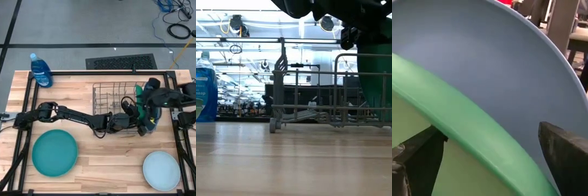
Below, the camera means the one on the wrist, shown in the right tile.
Input: At what distance from the camera does the spot at (572, 183) appear (cm)? A rough figure will do.
Output: approx. 8 centimeters
Input: Which is nearest the camera out of the spot at (571, 16) and the spot at (398, 45)?
Output: the spot at (398, 45)
Input: What depth would a depth sensor at the camera report for the spot at (426, 110) (cm)? A rough figure will do.
Output: approx. 6 centimeters
Input: How much deeper does the spot at (562, 23) sit in the image than the spot at (428, 129) (cm)? A rough figure will do.
Output: approx. 23 centimeters
Input: Looking at this photo, what's the depth of the spot at (421, 163) (cm)? A rough figure will do.
Output: approx. 7 centimeters
Input: What distance is there between the spot at (426, 110) and the spot at (398, 45) (cm)? A rough figure will do.
Output: approx. 14 centimeters
